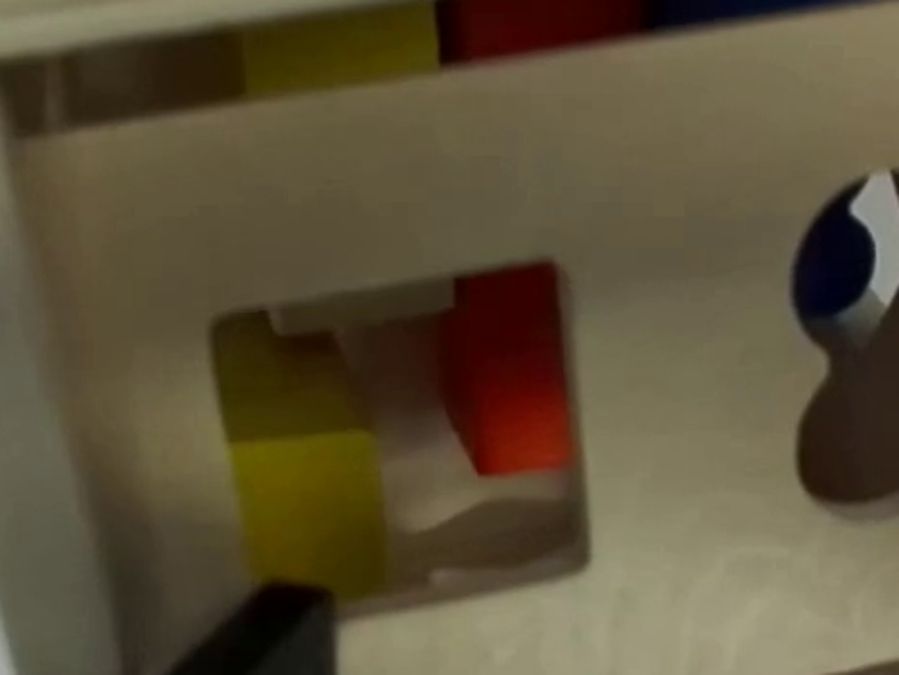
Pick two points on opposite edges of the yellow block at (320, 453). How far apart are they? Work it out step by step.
Real size ≈ 1.5 cm
Endpoints: (231, 469), (375, 444)
Size in pixels = √((375 − 231)² + (469 − 444)²) = 146 px
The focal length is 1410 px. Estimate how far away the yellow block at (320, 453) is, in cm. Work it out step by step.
Depth = focal length × real size / size in pixels = 1410 × 1.5 / 146 = 14.5 cm
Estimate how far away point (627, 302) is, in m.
0.140
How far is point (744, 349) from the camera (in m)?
0.144
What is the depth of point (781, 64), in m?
0.133
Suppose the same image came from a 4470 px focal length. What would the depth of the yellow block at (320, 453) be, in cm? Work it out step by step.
Depth = focal length × real size / size in pixels = 4470 × 1.5 / 146 = 45.9 cm
